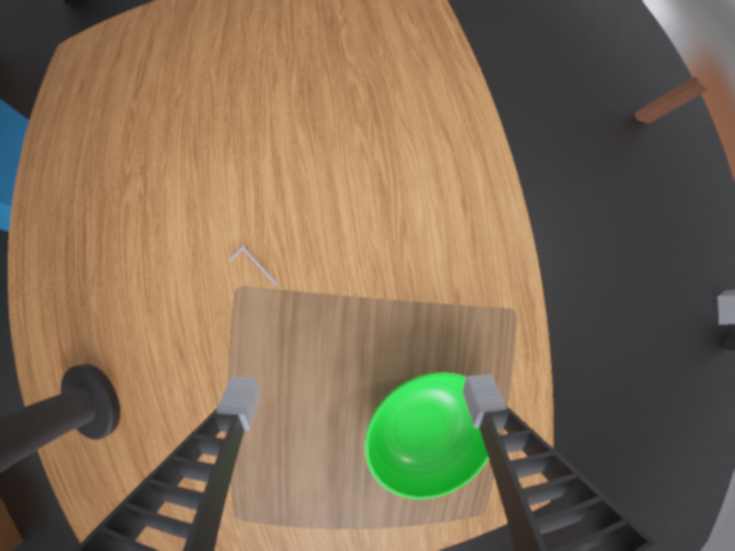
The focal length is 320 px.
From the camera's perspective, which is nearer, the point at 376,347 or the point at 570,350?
the point at 376,347

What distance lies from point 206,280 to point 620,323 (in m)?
1.627

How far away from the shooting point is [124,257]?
0.280 metres

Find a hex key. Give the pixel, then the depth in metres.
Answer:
(254, 260), 0.300 metres

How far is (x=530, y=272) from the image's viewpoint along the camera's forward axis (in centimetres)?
34.9

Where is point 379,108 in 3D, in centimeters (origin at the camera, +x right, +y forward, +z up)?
(1.4, 34.0, 19.7)

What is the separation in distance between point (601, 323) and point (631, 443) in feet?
2.636

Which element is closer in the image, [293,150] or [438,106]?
[293,150]

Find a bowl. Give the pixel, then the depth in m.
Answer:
(424, 439), 0.307 m

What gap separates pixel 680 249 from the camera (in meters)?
1.314

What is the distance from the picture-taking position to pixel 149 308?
0.921 ft

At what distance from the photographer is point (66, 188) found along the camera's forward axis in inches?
10.64

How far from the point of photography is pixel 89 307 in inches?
10.51

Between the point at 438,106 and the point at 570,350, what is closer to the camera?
the point at 438,106

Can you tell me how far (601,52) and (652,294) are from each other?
5.485ft

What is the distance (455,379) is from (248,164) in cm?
30.7

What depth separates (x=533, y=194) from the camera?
113.0cm

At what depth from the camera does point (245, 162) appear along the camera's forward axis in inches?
12.23

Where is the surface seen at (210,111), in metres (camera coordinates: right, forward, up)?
(-0.185, 0.309, 0.193)
